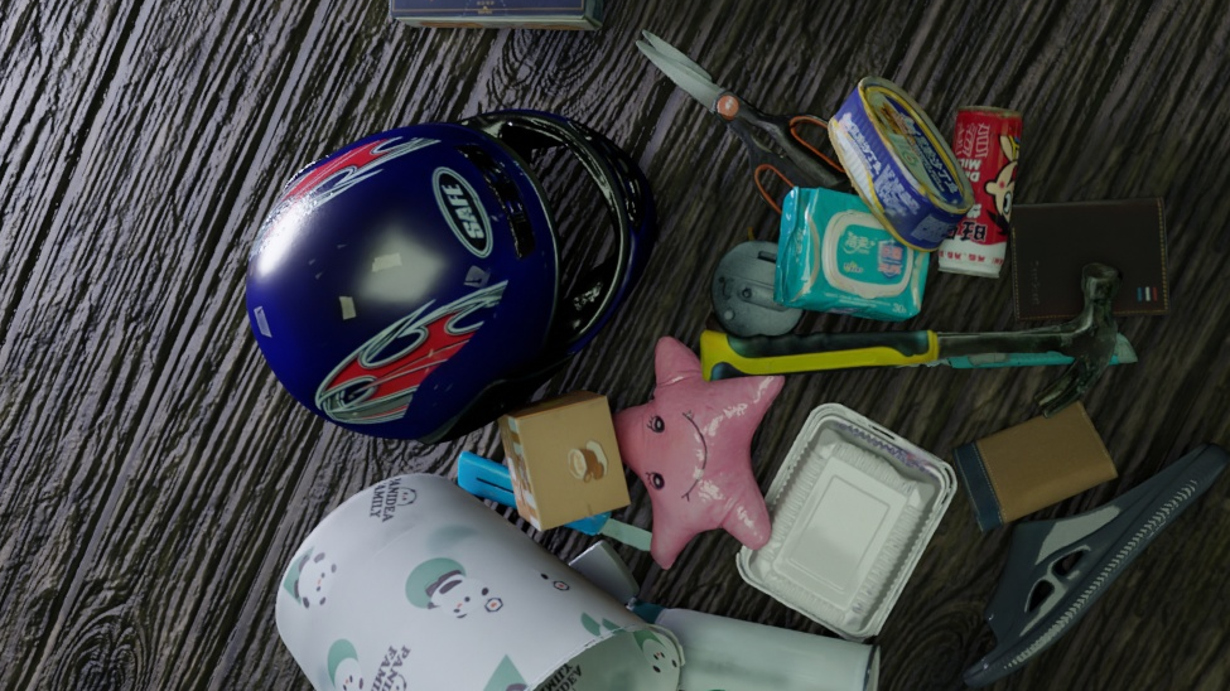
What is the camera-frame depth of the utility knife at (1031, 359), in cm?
94.9
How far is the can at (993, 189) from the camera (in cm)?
93.0
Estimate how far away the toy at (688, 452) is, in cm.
96.3
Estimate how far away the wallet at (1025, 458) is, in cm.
91.5
